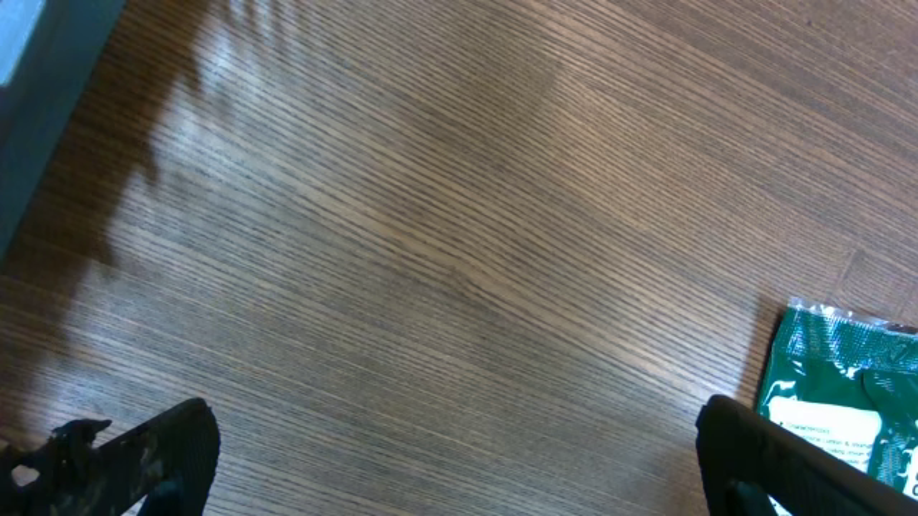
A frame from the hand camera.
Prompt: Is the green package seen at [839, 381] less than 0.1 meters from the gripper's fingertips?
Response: No

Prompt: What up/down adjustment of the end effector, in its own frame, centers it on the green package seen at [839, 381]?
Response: 0.075 meters down

